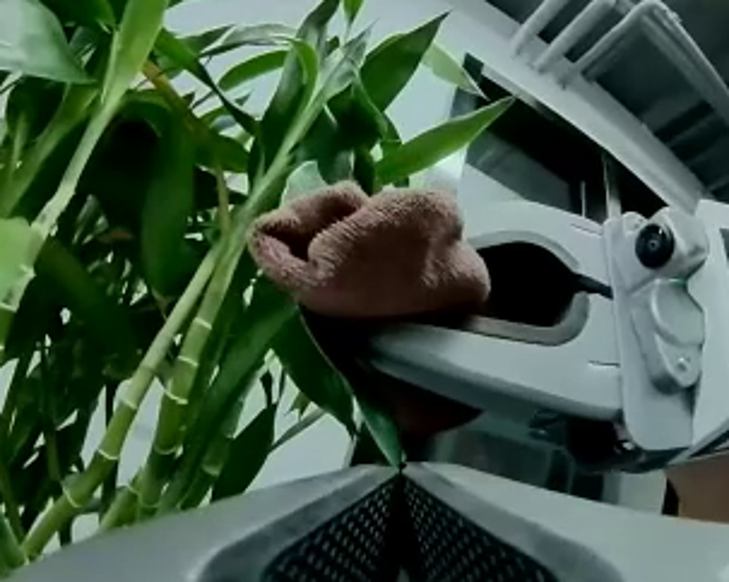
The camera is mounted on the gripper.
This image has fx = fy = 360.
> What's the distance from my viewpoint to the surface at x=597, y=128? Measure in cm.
140.0
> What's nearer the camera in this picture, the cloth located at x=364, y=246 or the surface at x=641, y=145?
cloth located at x=364, y=246
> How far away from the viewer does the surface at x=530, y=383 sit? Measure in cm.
11.1
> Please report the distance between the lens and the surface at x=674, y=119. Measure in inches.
61.2
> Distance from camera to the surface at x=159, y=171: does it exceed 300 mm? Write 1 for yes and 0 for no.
0
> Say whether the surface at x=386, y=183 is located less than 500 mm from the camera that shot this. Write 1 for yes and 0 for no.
1
